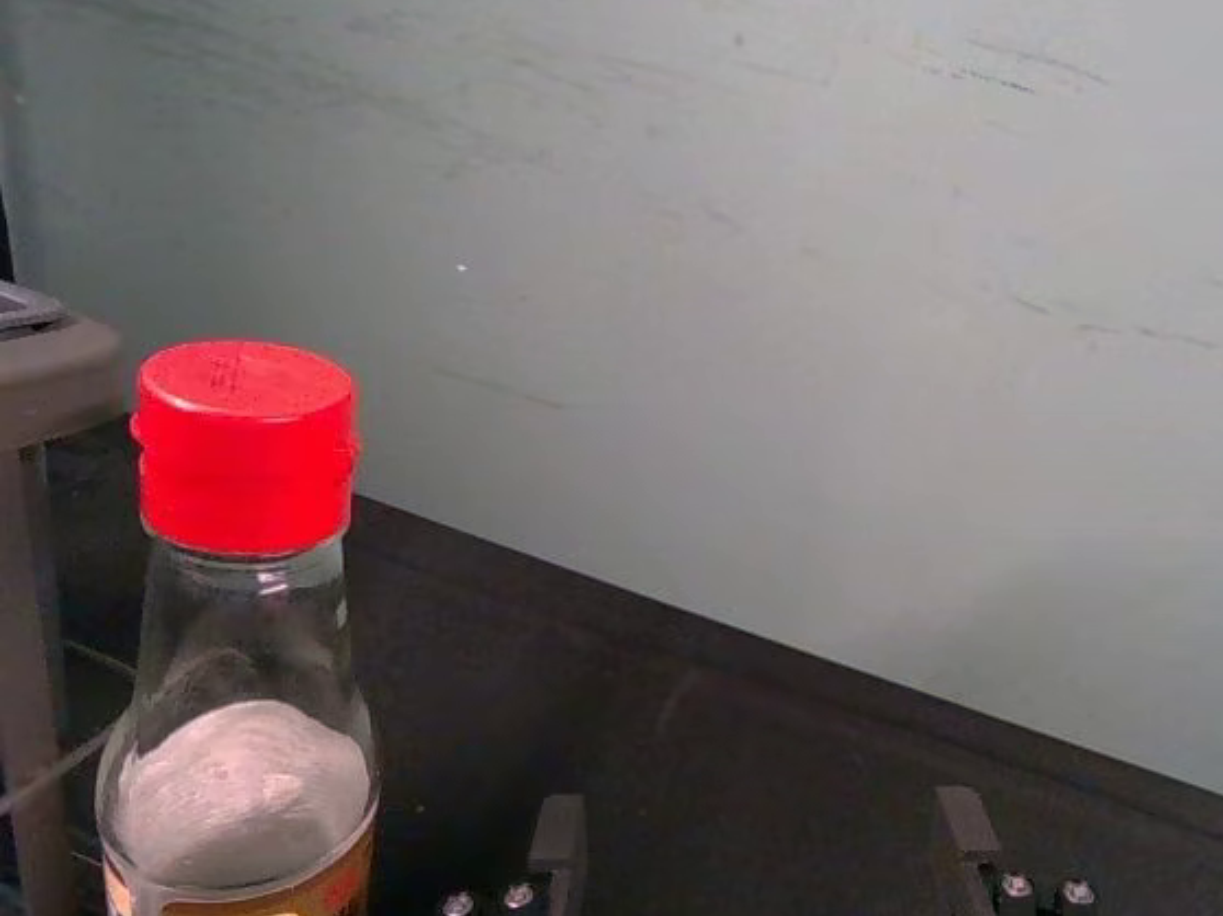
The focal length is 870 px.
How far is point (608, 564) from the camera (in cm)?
76.2
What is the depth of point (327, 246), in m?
0.700
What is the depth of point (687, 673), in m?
0.364
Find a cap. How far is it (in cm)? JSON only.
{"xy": [242, 424], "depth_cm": 12.0}
